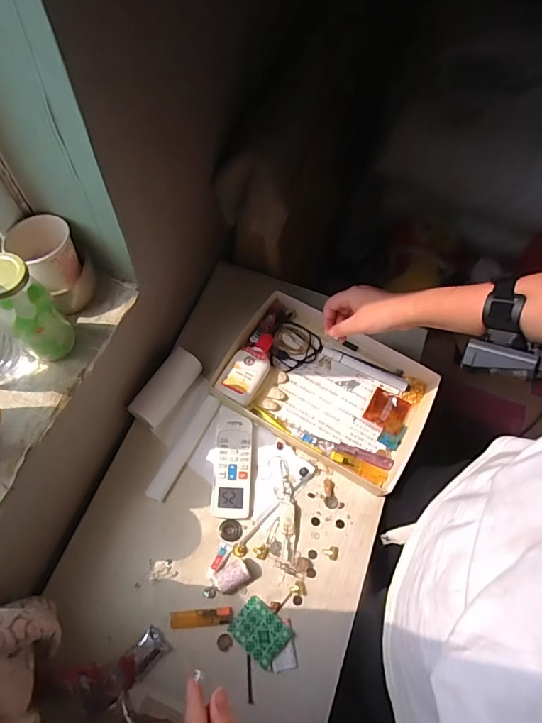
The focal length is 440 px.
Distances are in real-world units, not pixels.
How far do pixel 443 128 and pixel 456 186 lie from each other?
0.15 metres

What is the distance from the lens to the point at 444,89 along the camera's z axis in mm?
951

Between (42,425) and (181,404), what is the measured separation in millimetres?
246

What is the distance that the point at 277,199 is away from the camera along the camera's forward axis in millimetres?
667

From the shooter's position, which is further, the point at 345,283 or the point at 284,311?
the point at 345,283

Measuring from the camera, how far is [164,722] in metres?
0.51

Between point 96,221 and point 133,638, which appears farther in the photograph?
point 133,638

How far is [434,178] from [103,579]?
109.5cm

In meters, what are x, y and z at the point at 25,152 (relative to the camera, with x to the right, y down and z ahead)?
(-0.243, -0.204, 0.431)

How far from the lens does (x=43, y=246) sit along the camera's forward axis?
507 millimetres

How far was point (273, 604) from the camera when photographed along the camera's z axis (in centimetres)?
58.1

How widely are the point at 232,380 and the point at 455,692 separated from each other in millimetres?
473

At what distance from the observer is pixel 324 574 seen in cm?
60.2

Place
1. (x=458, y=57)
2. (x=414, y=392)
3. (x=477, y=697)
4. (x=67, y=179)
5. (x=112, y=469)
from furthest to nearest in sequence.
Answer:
(x=458, y=57), (x=414, y=392), (x=112, y=469), (x=67, y=179), (x=477, y=697)

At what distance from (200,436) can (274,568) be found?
215 millimetres

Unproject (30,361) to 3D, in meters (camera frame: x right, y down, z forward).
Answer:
(-0.282, 0.001, 0.503)

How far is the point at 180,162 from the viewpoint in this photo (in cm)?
72.4

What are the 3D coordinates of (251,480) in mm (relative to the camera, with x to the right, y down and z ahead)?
(-30, 175, 639)

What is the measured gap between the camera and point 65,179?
443 millimetres

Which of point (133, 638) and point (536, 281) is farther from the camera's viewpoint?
point (133, 638)

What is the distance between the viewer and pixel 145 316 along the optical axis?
2.461ft

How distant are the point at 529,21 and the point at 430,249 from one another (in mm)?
431

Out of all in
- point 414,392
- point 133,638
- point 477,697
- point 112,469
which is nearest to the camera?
point 477,697
